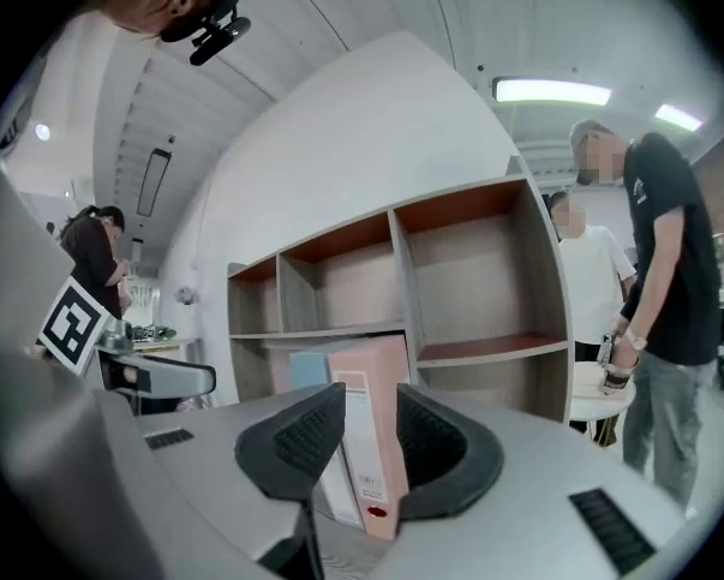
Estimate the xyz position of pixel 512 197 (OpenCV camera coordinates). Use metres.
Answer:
(0.286, -0.181, 0.264)

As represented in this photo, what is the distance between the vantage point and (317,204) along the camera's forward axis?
0.60 meters

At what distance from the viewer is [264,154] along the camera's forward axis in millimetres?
868

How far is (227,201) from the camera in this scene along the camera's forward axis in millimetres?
1023

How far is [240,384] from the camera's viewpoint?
1.795 ft

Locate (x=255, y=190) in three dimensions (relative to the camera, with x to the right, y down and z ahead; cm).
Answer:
(-57.9, -53.8, 83.9)

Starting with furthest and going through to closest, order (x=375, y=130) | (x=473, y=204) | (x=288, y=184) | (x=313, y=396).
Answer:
(x=288, y=184) > (x=375, y=130) > (x=473, y=204) > (x=313, y=396)

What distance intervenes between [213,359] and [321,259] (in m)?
1.05

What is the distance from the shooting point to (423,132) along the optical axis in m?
0.44

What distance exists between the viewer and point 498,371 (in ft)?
1.02

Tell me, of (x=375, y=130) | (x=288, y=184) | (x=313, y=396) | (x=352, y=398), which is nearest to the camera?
(x=313, y=396)

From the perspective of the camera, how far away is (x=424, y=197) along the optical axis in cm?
29.0

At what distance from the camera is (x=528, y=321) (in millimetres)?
293

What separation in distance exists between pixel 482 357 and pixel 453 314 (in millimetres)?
153

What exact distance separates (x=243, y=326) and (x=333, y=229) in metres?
0.52

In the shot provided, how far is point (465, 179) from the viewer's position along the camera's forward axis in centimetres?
37.7

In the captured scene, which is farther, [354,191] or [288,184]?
[288,184]

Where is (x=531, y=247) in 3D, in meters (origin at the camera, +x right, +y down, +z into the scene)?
(0.314, -0.081, 0.257)

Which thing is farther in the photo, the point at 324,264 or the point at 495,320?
the point at 324,264

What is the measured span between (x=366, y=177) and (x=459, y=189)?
13.47 inches

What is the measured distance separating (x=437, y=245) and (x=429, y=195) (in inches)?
5.67

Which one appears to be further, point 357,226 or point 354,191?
point 354,191

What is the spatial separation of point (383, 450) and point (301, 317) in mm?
393
